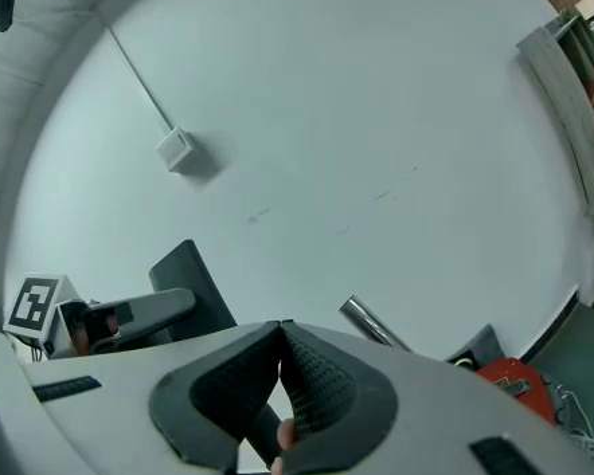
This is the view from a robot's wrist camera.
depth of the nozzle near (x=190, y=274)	21.5 centimeters.
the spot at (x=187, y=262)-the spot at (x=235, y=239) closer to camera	The spot at (x=187, y=262).
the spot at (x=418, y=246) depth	47.3 centimeters.
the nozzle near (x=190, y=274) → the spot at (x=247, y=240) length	28.7 centimeters.
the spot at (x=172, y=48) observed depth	41.3 centimeters.
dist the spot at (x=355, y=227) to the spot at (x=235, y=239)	29.7 centimeters.
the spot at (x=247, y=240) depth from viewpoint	49.9 centimeters.
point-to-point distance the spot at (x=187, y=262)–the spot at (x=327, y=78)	51.2 centimeters.
